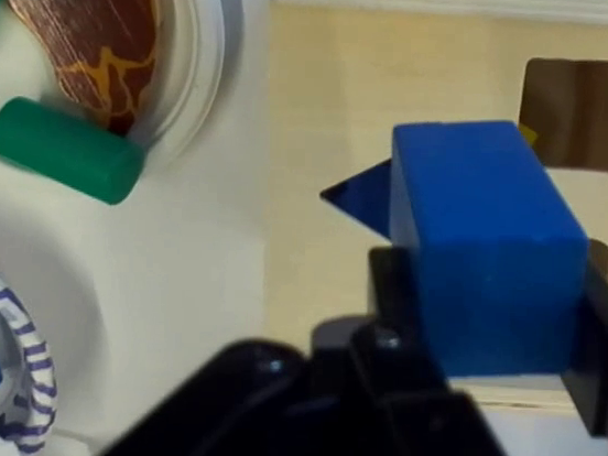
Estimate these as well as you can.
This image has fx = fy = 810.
The estimated width of the blue block at [494, 254] is 3.2 cm.
When the wooden box at [323, 78] and the blue block at [494, 254] are compared by camera distance, the farther is the wooden box.
The distance from the camera to the white bowl at [204, 35] is 35.6 cm.
